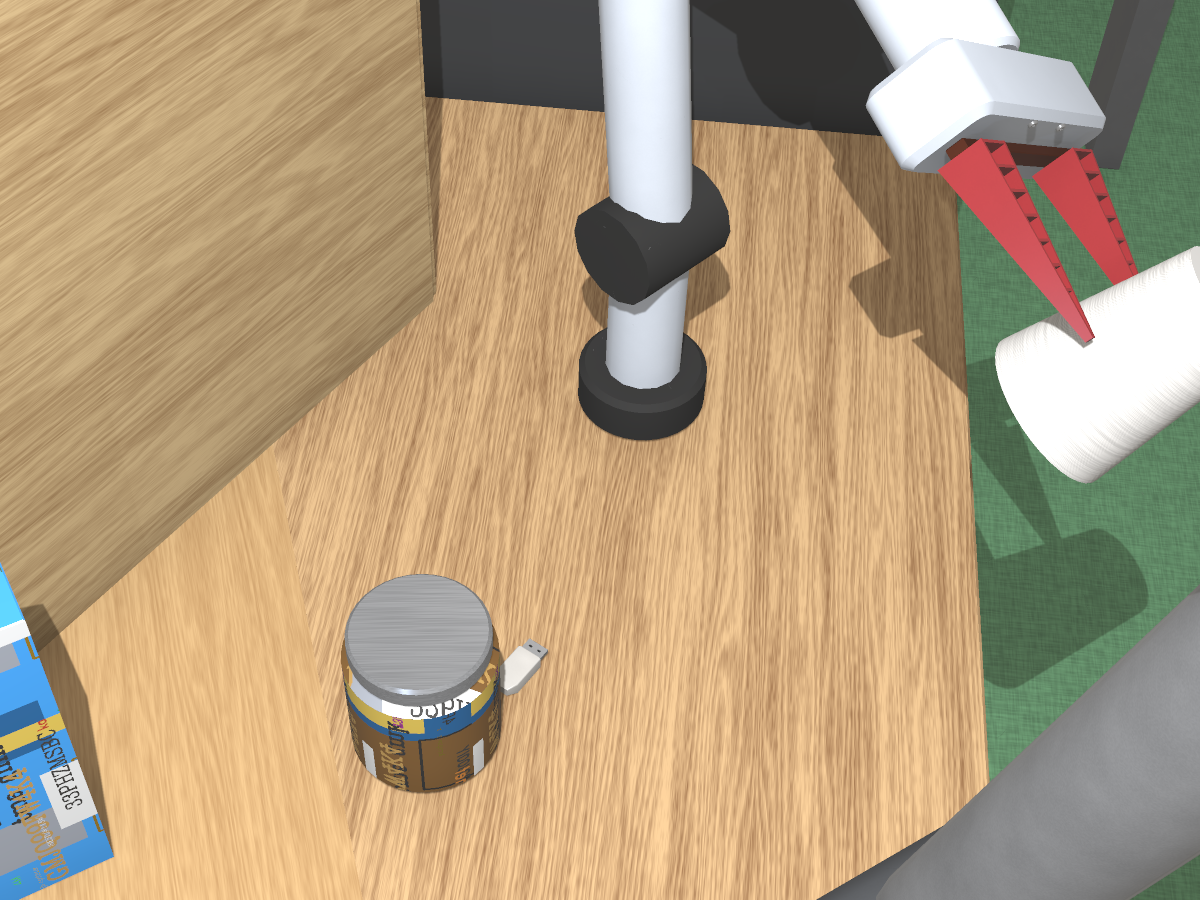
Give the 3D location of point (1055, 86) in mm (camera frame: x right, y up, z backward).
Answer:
(227, 181, -861)

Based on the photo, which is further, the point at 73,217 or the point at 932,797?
the point at 932,797

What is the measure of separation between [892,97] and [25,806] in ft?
1.816

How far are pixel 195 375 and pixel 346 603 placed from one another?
6.55 inches

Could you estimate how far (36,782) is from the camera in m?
0.868

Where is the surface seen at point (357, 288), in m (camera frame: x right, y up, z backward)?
(-0.161, 0.107, -1.150)

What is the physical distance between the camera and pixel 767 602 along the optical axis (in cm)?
107.8

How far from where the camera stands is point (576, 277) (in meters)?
1.266

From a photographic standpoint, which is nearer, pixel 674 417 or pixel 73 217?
pixel 73 217

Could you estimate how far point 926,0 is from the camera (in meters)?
0.844

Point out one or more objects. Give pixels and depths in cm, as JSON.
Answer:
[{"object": "plug", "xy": [520, 666], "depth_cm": 102.9}]

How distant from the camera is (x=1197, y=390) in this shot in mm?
798

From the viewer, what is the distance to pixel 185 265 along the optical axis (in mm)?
984

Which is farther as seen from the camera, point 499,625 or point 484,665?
point 499,625

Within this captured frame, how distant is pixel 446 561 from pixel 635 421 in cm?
15.9

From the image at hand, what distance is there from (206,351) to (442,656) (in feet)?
0.841

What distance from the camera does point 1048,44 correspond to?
2.738m

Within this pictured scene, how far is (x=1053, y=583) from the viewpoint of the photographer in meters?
2.033
